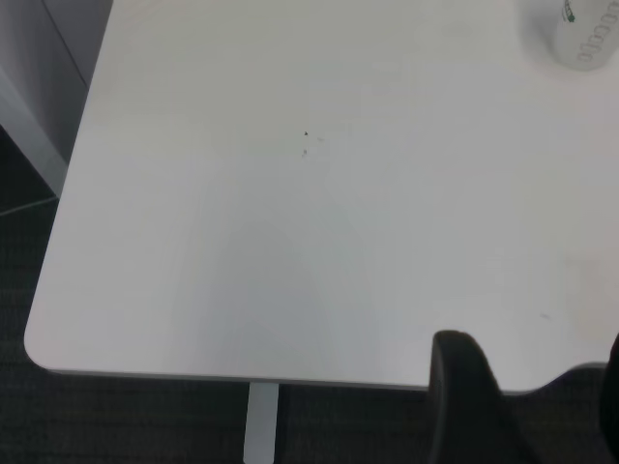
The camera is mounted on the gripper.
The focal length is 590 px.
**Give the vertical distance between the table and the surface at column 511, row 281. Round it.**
roughly 0 cm

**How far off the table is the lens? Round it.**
roughly 46 cm

